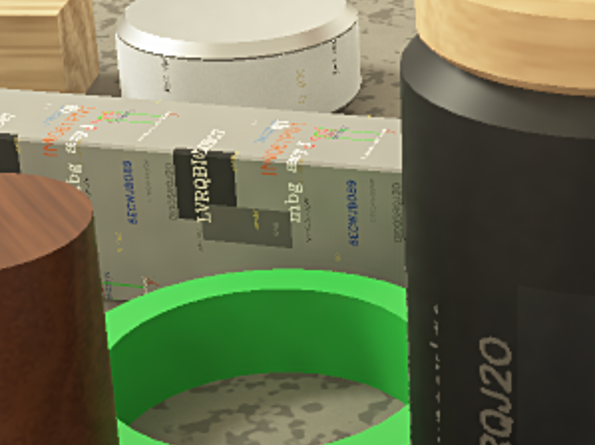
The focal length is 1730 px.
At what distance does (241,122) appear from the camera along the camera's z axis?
0.473 m

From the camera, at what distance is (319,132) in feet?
1.521

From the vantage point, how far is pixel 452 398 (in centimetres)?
29.8

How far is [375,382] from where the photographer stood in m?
0.431

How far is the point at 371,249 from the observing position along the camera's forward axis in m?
0.450

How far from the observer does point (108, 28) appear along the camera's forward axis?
702mm
